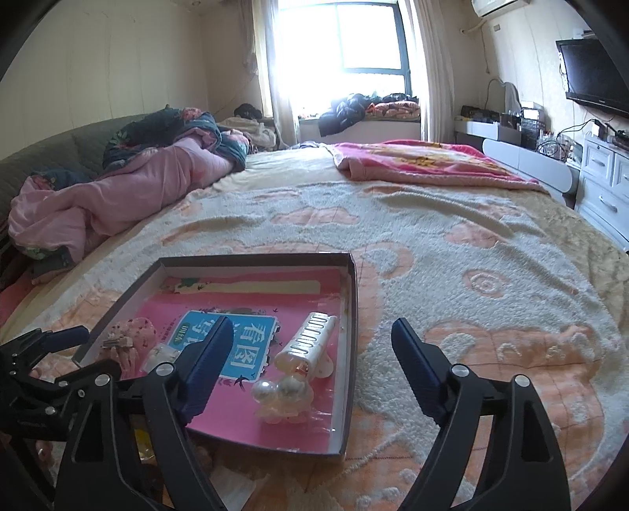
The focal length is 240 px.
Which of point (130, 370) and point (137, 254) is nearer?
point (130, 370)

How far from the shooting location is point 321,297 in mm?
281

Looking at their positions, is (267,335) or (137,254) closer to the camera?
(267,335)

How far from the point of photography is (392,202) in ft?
1.656

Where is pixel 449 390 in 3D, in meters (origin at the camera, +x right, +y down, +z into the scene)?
(0.048, 0.045, 0.064)

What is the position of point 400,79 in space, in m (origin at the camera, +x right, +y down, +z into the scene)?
(1.204, -2.422, 2.439)

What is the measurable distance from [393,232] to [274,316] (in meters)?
0.259

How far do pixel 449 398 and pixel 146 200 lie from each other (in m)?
0.880

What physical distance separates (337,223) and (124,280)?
441 millimetres

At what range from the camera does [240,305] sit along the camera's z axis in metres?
0.282

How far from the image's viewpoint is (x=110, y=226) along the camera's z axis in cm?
57.5

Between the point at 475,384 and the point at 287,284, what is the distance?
26.1 cm

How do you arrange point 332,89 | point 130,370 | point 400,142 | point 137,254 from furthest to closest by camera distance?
1. point 332,89
2. point 400,142
3. point 137,254
4. point 130,370

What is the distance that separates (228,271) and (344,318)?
0.584 ft

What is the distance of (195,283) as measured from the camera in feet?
1.076

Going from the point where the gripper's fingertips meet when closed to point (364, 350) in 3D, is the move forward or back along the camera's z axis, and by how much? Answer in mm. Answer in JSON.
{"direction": "forward", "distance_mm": 83}

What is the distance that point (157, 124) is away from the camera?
0.942 meters

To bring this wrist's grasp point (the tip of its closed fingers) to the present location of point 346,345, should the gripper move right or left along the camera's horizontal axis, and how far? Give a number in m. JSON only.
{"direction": "right", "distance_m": 0.032}

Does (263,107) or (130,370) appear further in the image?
(263,107)

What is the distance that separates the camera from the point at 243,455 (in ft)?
0.423

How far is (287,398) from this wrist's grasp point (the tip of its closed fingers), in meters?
0.065

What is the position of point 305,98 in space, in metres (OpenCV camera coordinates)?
(-0.084, -2.026, 2.565)

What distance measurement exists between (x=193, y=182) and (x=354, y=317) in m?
0.873

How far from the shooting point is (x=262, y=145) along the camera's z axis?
80.94 inches

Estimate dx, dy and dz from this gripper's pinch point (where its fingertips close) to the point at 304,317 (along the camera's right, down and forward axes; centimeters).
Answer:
(-0.9, 2.7, 12.6)

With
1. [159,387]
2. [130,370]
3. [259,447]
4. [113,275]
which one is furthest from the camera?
[113,275]

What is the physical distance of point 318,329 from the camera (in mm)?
195
